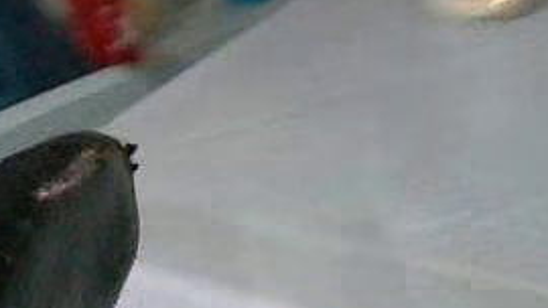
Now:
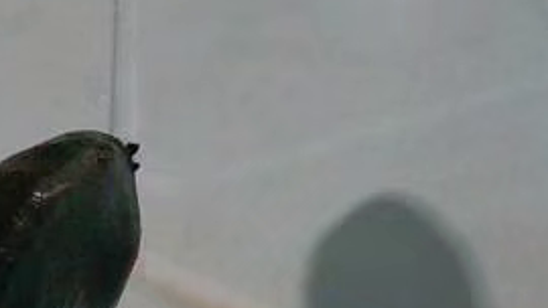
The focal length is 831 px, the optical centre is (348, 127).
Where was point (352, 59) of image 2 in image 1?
[502, 154]
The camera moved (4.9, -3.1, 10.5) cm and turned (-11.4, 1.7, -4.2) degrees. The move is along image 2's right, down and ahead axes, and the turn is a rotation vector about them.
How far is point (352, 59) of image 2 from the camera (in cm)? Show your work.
Match in image 1: (502, 154)
Lens distortion: small
With the camera's turn undone = (502, 154) rotated by (11.4, -1.7, 4.2) degrees = (482, -2)
Disparity in x = 482 - 352 = 130 px
Pixels from centre = 482 - 348 = 134 px
Depth = (focal length * move right - pixels from centre * move ahead) / disparity = (831 * 4.9 - 134 * 10.5) / 130 = (4071.9 - 1407) / 130 = 2664.9 / 130 = 20.5 cm
